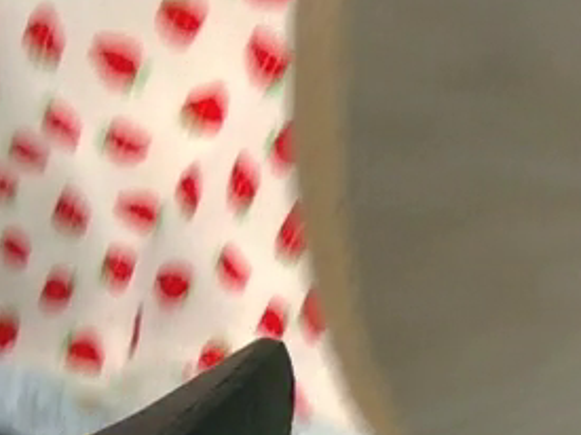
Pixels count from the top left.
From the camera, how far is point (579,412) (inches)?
About 9.6 in
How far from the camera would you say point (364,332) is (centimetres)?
About 17.5 cm
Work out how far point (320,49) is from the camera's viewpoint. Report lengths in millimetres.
About 161 mm
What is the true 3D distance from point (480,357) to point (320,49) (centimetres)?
About 8.3 cm
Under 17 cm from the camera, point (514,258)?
No
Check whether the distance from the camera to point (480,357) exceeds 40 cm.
No
